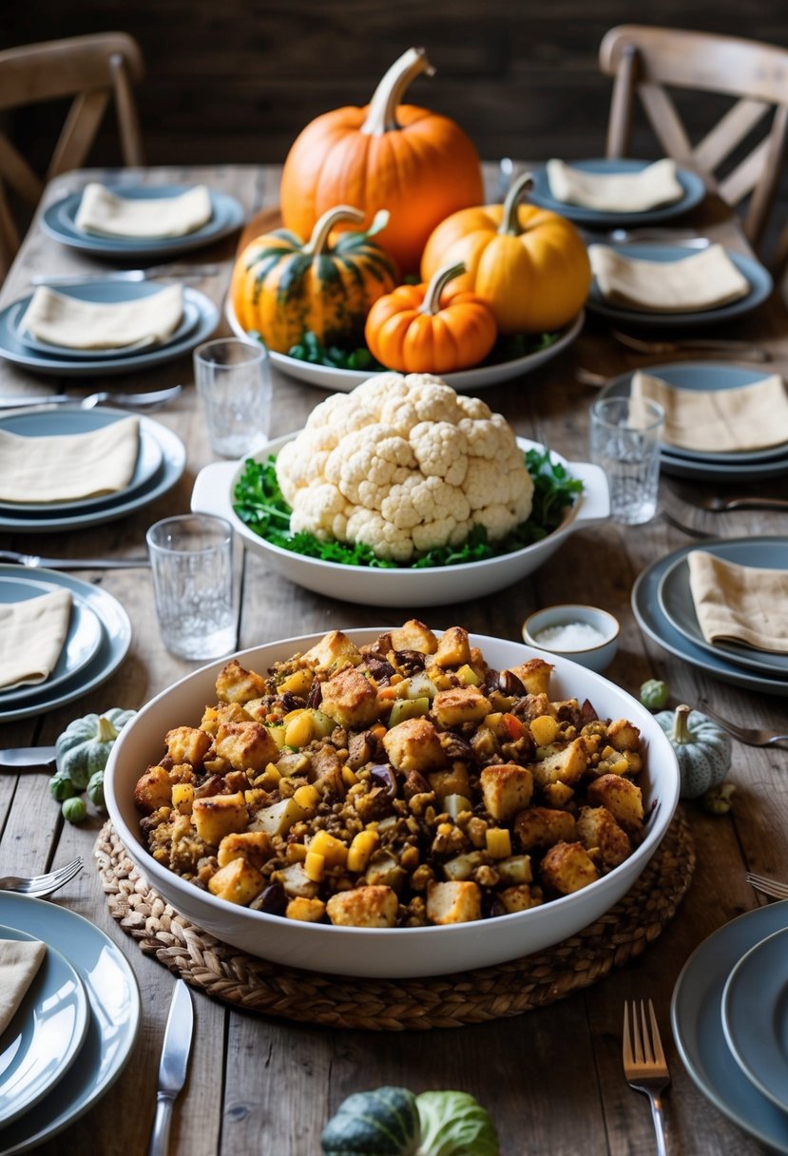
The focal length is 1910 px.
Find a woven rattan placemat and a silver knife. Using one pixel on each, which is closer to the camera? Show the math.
Woven rattan placemat: pixel (400, 995), depth: about 133.6 cm
Silver knife: pixel (129, 274), depth: about 223.9 cm
Depths: 133.6 < 223.9
Closer: woven rattan placemat
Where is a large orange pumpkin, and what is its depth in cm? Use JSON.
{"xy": [382, 166], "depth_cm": 212.4}
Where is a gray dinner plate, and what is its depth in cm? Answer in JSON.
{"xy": [141, 247], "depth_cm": 229.7}
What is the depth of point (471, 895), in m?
1.313
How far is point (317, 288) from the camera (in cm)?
199.8
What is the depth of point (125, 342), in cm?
206.3
